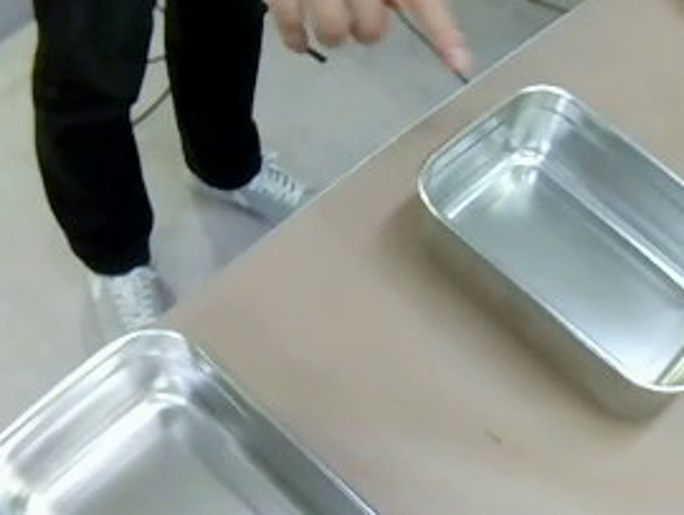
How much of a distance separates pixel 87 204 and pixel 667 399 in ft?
3.04

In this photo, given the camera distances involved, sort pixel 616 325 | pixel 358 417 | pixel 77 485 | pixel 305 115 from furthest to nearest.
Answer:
pixel 305 115 > pixel 616 325 > pixel 358 417 > pixel 77 485

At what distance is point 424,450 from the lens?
1.519 ft

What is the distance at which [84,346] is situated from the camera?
147.7 cm

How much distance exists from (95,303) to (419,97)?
75.2cm

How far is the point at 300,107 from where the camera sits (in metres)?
1.76

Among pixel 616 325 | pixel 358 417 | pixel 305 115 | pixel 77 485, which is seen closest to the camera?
pixel 77 485

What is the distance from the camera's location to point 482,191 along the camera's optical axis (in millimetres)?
548

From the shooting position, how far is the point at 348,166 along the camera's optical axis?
1.69 m

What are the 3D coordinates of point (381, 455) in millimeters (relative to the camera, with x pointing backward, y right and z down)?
(-461, 19, 101)

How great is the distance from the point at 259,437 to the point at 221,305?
0.10m

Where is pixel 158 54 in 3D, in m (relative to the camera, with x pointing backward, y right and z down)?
(-1.786, -0.371, -0.402)

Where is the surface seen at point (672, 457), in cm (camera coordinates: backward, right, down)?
(-46.8, 17.8, 10.9)

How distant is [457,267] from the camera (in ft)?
1.62

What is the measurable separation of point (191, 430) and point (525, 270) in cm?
21.1

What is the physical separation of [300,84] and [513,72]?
3.992 ft

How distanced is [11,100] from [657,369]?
60.41 inches

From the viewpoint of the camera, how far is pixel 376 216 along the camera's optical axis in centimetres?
53.8

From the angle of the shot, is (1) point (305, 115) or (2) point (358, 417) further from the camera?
(1) point (305, 115)

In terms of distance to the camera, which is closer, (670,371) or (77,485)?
(77,485)

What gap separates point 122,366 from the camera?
0.43 meters

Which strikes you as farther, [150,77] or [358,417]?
[150,77]

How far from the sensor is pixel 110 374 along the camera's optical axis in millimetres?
424
